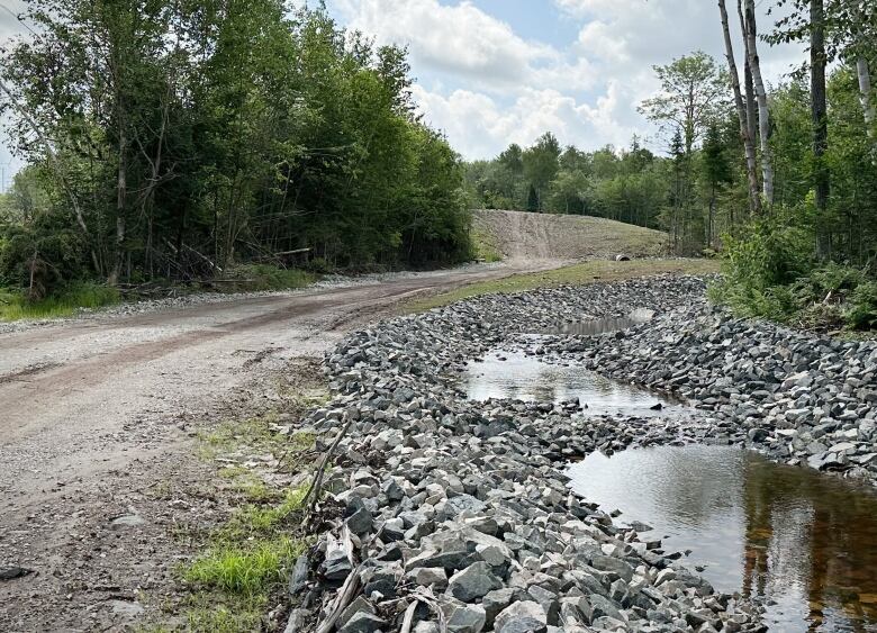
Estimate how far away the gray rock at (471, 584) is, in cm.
444.1
